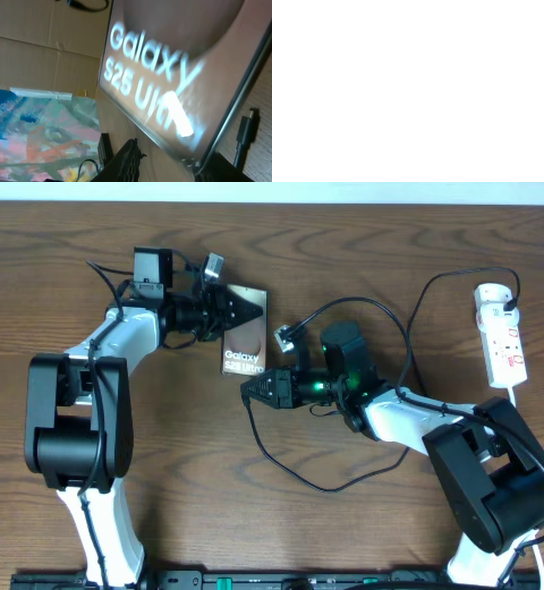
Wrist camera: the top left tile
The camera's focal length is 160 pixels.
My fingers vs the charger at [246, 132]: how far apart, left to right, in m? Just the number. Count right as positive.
0.074

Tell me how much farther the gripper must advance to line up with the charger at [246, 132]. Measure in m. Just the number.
0.040

